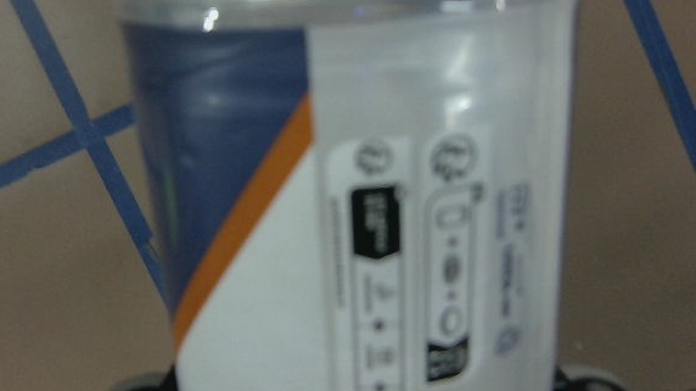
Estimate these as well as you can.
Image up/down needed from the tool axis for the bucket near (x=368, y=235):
up
